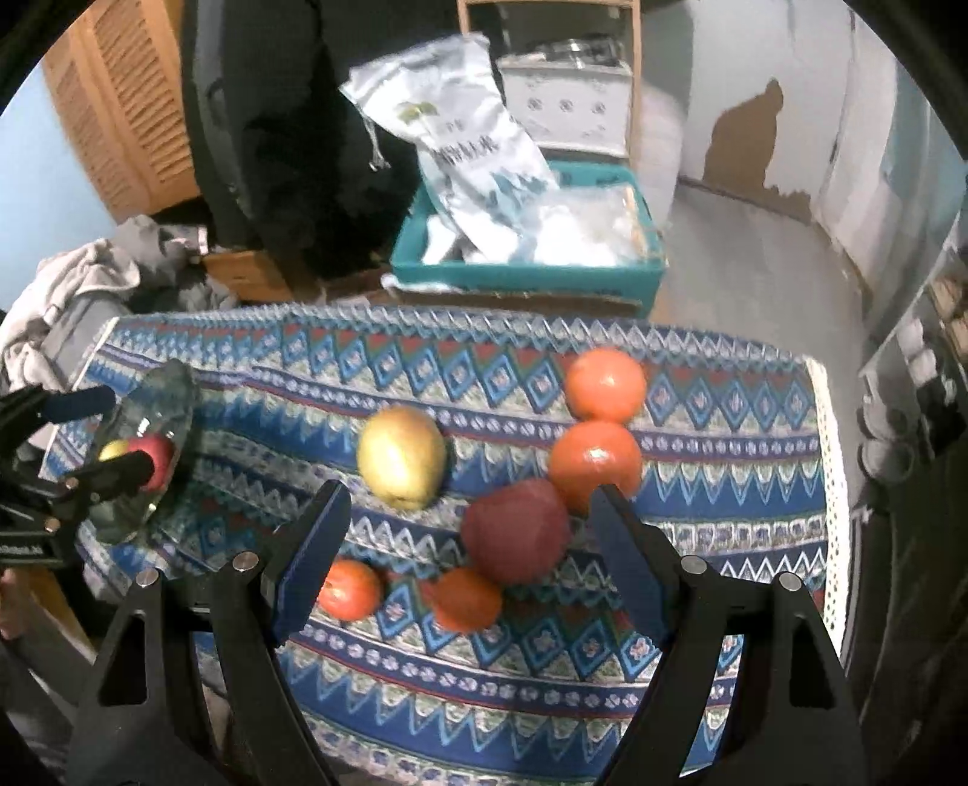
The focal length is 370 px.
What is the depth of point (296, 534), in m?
0.080
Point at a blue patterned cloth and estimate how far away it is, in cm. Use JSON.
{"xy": [595, 650], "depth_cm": 20.5}
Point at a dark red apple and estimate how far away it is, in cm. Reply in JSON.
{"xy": [515, 530], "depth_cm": 20.6}
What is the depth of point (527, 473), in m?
0.288
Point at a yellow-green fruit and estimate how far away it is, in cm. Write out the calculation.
Position in the image: (401, 456)
Opposite edges: (392, 507), (412, 408)
Size in the image = √((412 − 392)² + (507 − 408)²) = 101 px
Real size ≈ 7.2 cm
Depth = focal length × real size / size in the image = 370 × 7.2 / 101 = 26.4 cm
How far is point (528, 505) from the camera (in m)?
0.213
